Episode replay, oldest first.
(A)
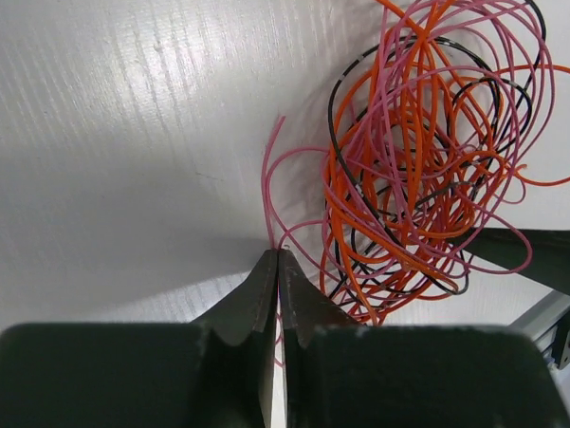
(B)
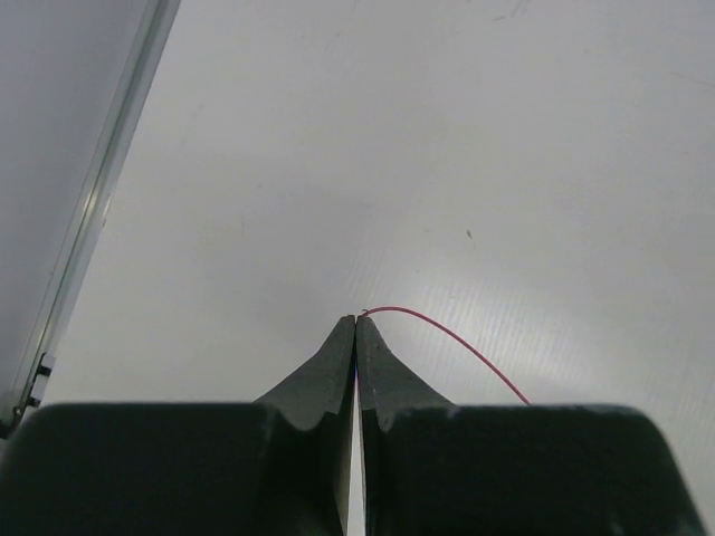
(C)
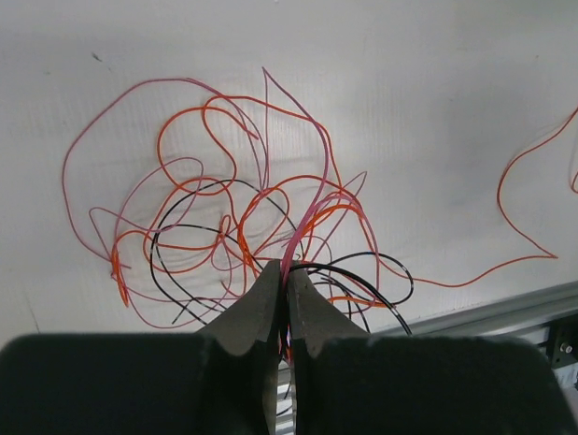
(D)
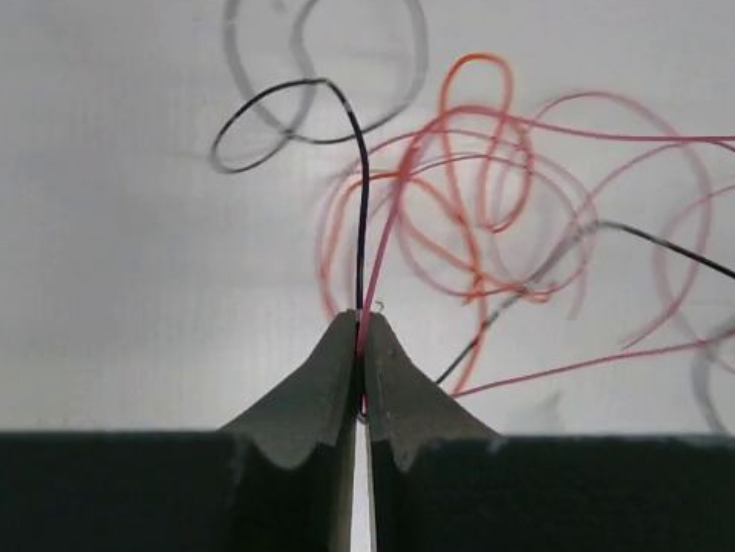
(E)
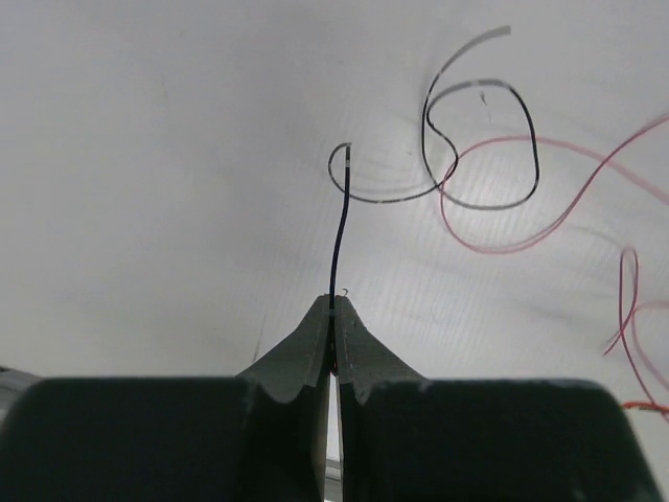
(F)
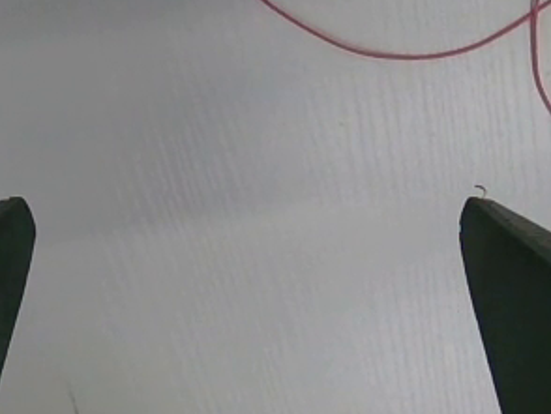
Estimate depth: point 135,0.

236 millimeters or so.

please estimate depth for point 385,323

About 296 millimeters.

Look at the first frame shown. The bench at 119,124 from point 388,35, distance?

~101 millimeters

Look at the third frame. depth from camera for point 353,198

Looks like 329 millimeters.

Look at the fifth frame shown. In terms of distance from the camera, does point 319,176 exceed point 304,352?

yep

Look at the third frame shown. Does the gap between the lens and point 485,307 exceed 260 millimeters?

yep

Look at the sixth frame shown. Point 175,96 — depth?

Somewhere near 252 millimeters.

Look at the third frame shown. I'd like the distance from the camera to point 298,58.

It's about 285 millimeters away.

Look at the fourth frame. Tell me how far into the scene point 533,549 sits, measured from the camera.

The camera is 30 millimeters from point 533,549.

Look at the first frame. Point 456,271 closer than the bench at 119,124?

nope

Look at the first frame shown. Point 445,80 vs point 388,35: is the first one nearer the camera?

nope

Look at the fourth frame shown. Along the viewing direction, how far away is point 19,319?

It's roughly 247 millimeters from the lens.

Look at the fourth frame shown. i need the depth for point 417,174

Maybe 268 millimeters.

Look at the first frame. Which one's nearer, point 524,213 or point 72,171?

Point 72,171 is closer to the camera.

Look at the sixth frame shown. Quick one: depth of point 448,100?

Maybe 255 millimeters.

